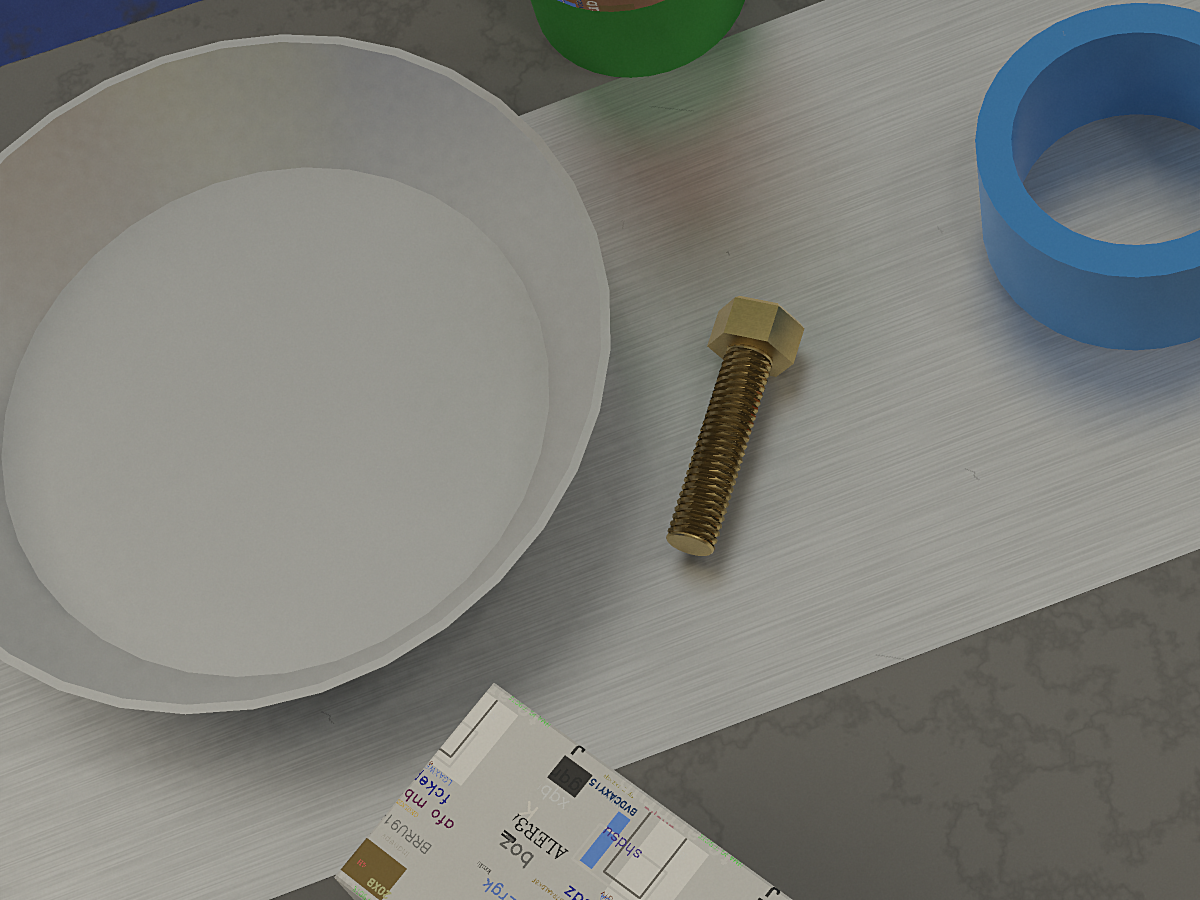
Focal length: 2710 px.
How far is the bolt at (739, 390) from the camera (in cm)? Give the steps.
Real span: about 8.4 cm
Endpoints: (688, 553), (767, 301)
Apparent span = sqrt((767 - 688)^2 + (553 - 301)^2) = 264 px
Depth = focal length * real span / apparent span = 2710 * 8.4 / 264 = 86.2 cm
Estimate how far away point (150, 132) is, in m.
0.92
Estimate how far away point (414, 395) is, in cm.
88.7
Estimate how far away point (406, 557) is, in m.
0.86
